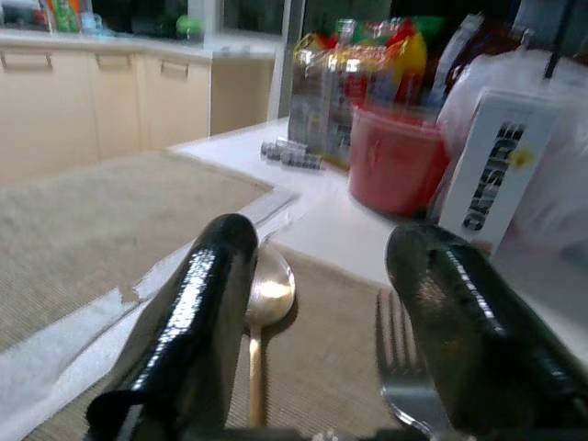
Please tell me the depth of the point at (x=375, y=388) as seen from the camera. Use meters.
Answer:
Approx. 0.163 meters
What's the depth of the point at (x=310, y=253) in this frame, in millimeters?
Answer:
Approx. 264 millimeters
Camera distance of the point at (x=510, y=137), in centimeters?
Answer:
Approx. 24.0 centimeters
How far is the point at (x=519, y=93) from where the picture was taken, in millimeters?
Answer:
Approx. 238 millimeters
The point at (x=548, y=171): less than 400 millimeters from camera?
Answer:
Yes
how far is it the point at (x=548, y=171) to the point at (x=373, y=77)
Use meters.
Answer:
Approx. 0.207 meters
